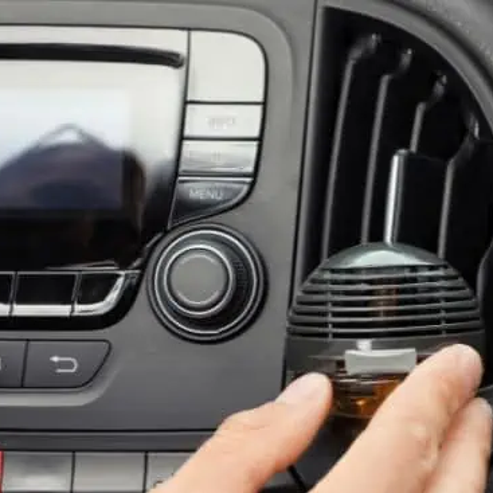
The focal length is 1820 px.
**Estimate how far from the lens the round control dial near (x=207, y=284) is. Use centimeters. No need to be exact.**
Seen from the camera, the round control dial near (x=207, y=284) lies at a depth of 65 centimetres.

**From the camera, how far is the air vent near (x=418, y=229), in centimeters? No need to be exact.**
The distance from the camera to the air vent near (x=418, y=229) is 68 centimetres.

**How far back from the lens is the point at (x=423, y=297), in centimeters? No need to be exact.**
In camera coordinates, the point at (x=423, y=297) has a depth of 61 centimetres.

